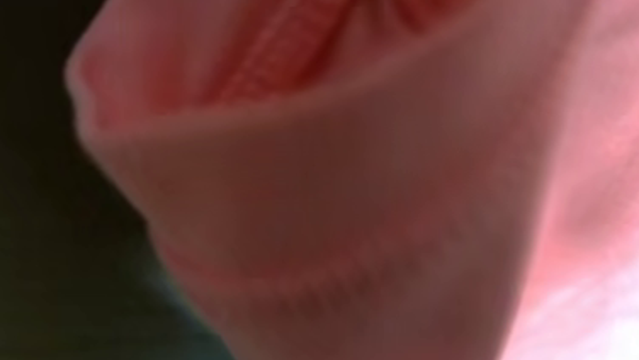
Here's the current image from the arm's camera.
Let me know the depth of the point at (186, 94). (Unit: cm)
About 6.4 cm from the camera.
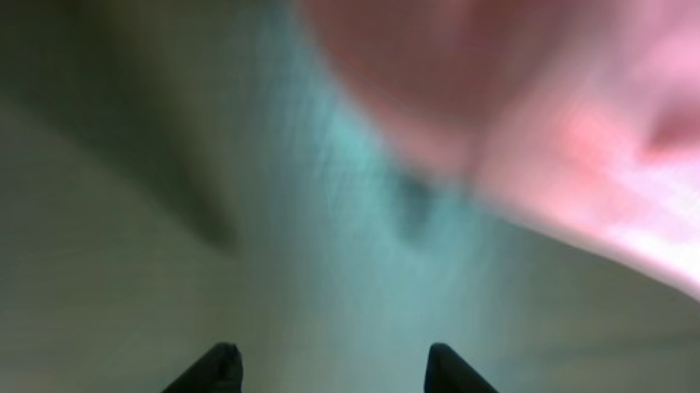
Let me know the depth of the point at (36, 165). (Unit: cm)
About 7.8 cm from the camera.
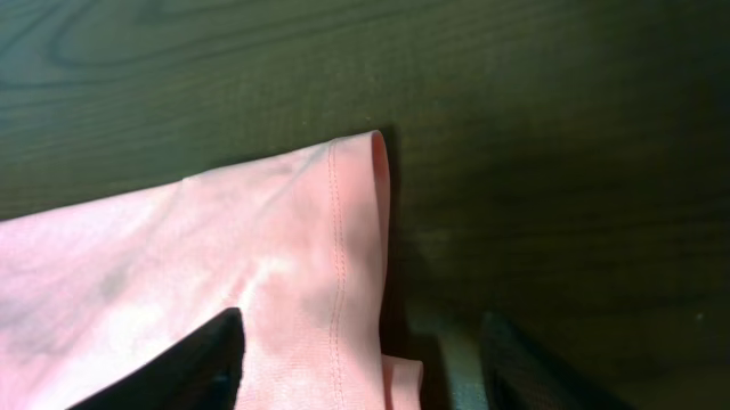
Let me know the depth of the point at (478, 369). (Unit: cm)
About 12.6 cm from the camera.
